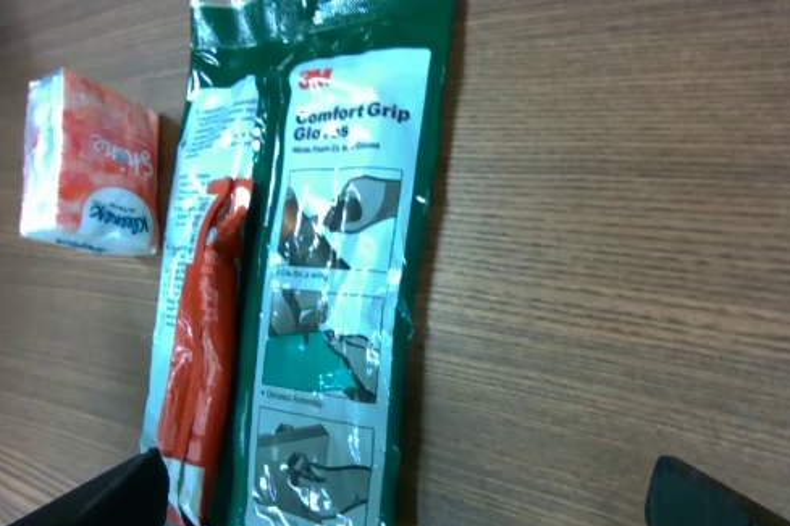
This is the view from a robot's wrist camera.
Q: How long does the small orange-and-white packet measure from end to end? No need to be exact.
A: A ruler laid along the small orange-and-white packet would read about 8cm.
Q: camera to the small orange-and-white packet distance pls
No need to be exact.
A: The depth of the small orange-and-white packet is 23cm.
